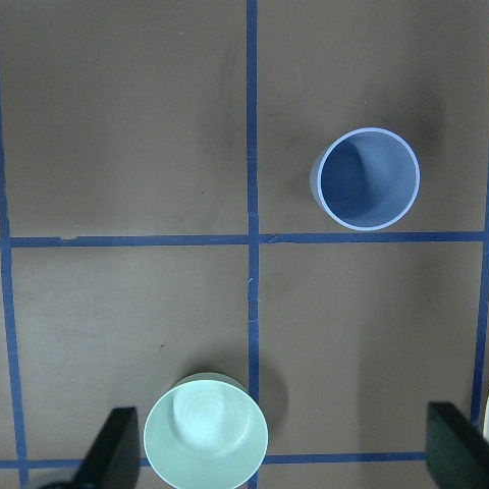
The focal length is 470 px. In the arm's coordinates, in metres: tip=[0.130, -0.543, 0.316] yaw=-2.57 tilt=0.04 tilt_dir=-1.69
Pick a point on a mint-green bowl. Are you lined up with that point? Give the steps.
Mint-green bowl: pixel (205, 437)
Spot straight below the gripper: (250, 276)
Error right in the picture ≈ -0.051 m
Error up in the picture ≈ -0.172 m
Picture right, in the arm's axes = (cos(yaw), sin(yaw)) = (cos(-2.57), sin(-2.57)) = (-0.841, -0.541)
Picture up, in the arm's axes = (-sin(yaw), cos(yaw)) = (0.541, -0.841)
Move = error right × picture right + error up × picture up = -0.051 × (-0.841, -0.541) + (-0.172) × (0.541, -0.841) = (-0.050, 0.172) m
New position = tip + move = (0.130, -0.543) + (-0.050, 0.172) = (0.080, -0.371) m
Distance to move = √((-0.050)² + 0.172²) = 0.179 m
Lined up (within 0.02 m)? 0.179 ≥ 0.02, so no
